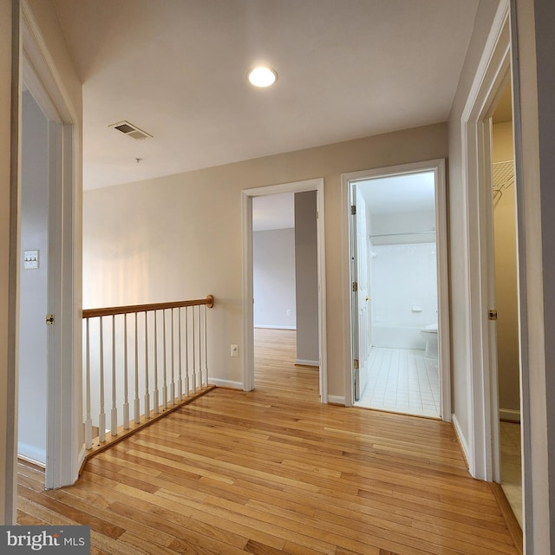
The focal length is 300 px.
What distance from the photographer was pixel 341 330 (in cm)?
258

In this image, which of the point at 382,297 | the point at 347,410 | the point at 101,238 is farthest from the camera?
the point at 382,297

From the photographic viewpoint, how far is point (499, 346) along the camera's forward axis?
2357 millimetres

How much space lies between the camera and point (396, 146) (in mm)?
2414

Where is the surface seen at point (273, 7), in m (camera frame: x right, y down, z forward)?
(-0.02, -1.22, 1.33)

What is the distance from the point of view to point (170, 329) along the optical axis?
321cm

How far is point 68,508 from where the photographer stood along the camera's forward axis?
1.39m

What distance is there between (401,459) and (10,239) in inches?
85.8

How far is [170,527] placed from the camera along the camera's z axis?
4.19ft

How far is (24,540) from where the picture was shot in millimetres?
1071

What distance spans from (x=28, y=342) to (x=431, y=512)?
2.57 m

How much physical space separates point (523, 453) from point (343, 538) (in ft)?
2.59

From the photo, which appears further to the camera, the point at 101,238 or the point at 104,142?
the point at 101,238

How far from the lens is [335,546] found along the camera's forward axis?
1.18 m

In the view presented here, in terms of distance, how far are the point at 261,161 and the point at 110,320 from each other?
2.65 m

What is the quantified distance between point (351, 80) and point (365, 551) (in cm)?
236

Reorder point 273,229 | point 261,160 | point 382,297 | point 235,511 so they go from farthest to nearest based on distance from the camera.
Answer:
point 273,229 → point 382,297 → point 261,160 → point 235,511

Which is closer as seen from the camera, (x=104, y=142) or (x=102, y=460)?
(x=102, y=460)

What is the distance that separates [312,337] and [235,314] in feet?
4.40

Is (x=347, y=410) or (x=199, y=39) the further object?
(x=347, y=410)

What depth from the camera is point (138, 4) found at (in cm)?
132

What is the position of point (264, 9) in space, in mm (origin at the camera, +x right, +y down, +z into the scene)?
(-57, -1217, 1344)

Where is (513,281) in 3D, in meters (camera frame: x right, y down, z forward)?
(1.86, 0.03, 2.33)
